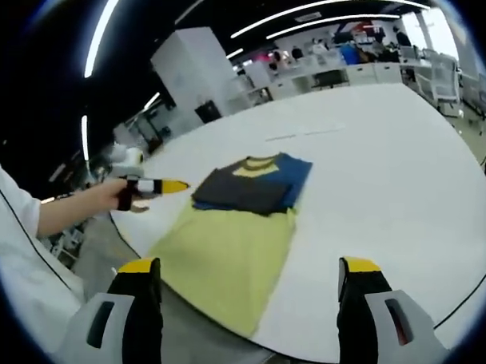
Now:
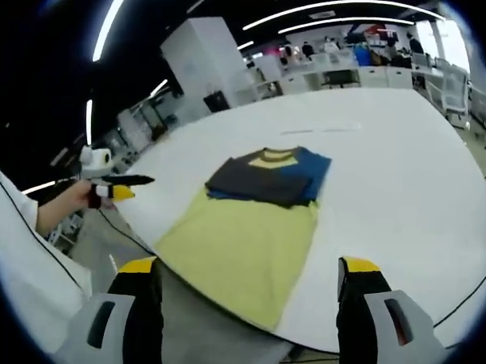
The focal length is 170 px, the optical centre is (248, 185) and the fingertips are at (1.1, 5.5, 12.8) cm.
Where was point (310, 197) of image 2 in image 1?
[288, 204]
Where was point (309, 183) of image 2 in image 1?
[288, 190]
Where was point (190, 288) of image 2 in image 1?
[179, 297]
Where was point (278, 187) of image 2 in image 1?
[258, 196]
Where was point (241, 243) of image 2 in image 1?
[222, 253]
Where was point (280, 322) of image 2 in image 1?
[258, 329]
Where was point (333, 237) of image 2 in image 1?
[312, 243]
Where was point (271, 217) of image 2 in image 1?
[251, 226]
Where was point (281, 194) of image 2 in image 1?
[261, 202]
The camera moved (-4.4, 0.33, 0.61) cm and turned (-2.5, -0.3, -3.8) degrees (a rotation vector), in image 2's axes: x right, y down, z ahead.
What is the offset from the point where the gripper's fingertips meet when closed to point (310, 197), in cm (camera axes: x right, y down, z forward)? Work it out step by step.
Same point in image 1: (288, 204)
Lens distortion: too large to triangulate
Depth ~ 32.0 cm
Right of the camera ~ 12.2 cm
Down from the camera ~ 2.3 cm
From the fingertips = (right, down, depth) - fingertips = (12.2, 2.3, 32.0) - (1.1, 5.5, 12.8) = (11.1, -3.2, 19.2) cm
Is that point where the fingertips would close? no
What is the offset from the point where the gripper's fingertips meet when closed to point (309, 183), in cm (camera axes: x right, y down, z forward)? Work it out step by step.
Same point in image 1: (288, 190)
Lens distortion: too large to triangulate
Depth ~ 35.5 cm
Right of the camera ~ 13.3 cm
Down from the camera ~ -0.4 cm
From the fingertips = (right, down, depth) - fingertips = (13.3, -0.4, 35.5) - (1.1, 5.5, 12.8) = (12.2, -5.9, 22.7) cm
Is that point where the fingertips would close? no
